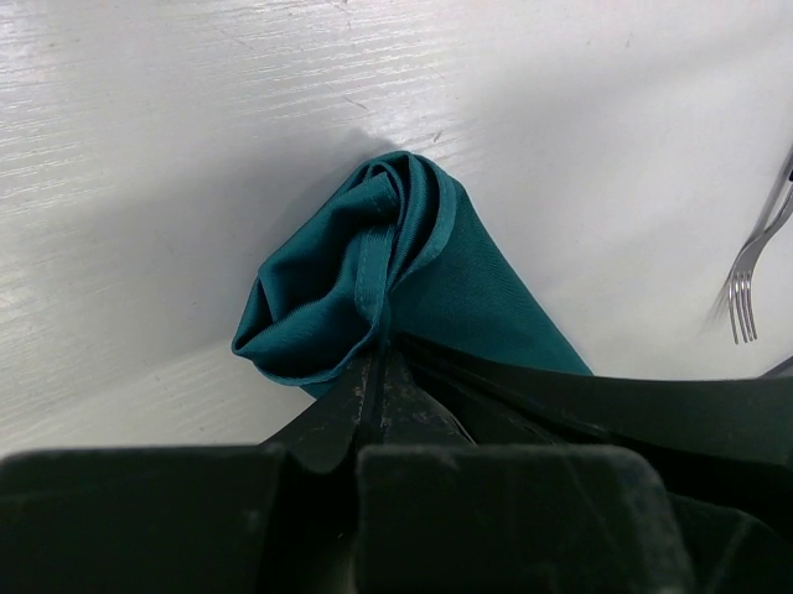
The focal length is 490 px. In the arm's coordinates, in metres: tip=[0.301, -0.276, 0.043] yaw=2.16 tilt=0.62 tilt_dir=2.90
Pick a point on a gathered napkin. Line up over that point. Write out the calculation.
Gathered napkin: pixel (398, 256)
Spot straight below the gripper: (342, 312)
Error right in the picture ≈ 0.007 m
Error up in the picture ≈ 0.032 m
Picture right, in the arm's axes = (cos(yaw), sin(yaw)) = (cos(2.16), sin(2.16)) = (-0.556, 0.831)
Picture up, in the arm's axes = (-sin(yaw), cos(yaw)) = (-0.831, -0.556)
Move = error right × picture right + error up × picture up = 0.007 × (-0.556, 0.831) + 0.032 × (-0.831, -0.556) = (-0.030, -0.012) m
Goal = tip + move = (0.301, -0.276) + (-0.030, -0.012) = (0.271, -0.288) m
Distance to move = √((-0.030)² + (-0.012)²) = 0.032 m
Lined up before moving (within 0.02 m)? 0.032 ≥ 0.02, so no
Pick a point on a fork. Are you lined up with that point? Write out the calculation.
Fork: pixel (739, 285)
Spot straight below the gripper: (342, 312)
Error right in the picture ≈ 0.271 m
Error up in the picture ≈ -0.052 m (measured parallel to the ground, though from here the point appears above the landing spot)
Picture right, in the arm's axes = (cos(yaw), sin(yaw)) = (cos(2.16), sin(2.16)) = (-0.556, 0.831)
Picture up, in the arm's axes = (-sin(yaw), cos(yaw)) = (-0.831, -0.556)
Move = error right × picture right + error up × picture up = 0.271 × (-0.556, 0.831) + (-0.052) × (-0.831, -0.556) = (-0.107, 0.254) m
Goal = tip + move = (0.301, -0.276) + (-0.107, 0.254) = (0.194, -0.022) m
Distance to move = √((-0.107)² + 0.254²) = 0.276 m
Lined up (within 0.02 m)? 0.276 ≥ 0.02, so no
